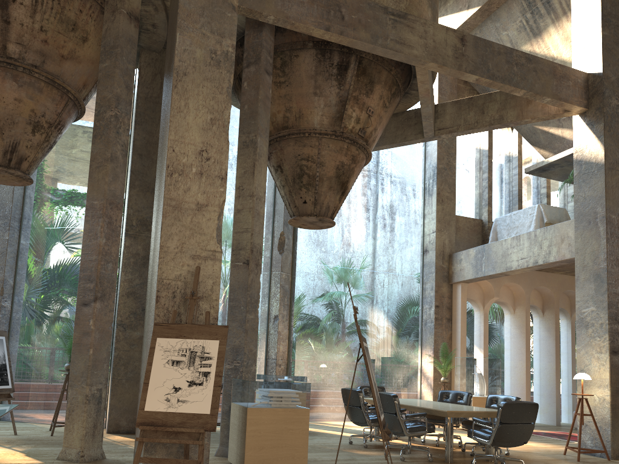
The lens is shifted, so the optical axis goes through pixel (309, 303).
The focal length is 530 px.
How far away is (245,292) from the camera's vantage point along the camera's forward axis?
7.00 metres

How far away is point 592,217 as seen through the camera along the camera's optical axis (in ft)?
28.5

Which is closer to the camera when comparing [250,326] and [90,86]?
[250,326]

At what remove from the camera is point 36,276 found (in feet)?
116

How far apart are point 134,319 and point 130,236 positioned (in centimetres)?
135

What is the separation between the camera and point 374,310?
5502 centimetres

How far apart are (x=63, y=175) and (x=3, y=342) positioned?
42.4 m

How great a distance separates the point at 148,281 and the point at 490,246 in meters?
7.97

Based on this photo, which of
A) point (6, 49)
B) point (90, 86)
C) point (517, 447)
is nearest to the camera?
point (6, 49)

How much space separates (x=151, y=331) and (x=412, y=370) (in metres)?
47.1

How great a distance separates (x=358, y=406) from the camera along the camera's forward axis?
8165 mm

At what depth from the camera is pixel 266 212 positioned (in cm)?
4148

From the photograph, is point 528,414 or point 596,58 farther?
point 596,58

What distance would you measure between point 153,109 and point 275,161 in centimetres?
221

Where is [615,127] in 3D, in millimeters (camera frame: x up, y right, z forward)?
(2892, 5028, 8725)

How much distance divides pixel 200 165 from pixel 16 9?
11.8ft

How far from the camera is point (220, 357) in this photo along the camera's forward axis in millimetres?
4723

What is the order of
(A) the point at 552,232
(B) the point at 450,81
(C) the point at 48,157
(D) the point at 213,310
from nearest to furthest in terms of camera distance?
(D) the point at 213,310 < (A) the point at 552,232 < (B) the point at 450,81 < (C) the point at 48,157

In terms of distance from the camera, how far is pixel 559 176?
43.2 feet

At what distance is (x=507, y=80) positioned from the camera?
8.30m

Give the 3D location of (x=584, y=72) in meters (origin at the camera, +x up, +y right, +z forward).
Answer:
(3.90, 4.65, 8.97)

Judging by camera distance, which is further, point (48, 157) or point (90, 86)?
point (48, 157)

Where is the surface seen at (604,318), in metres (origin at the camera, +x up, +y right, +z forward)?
(-0.23, 4.62, 8.33)
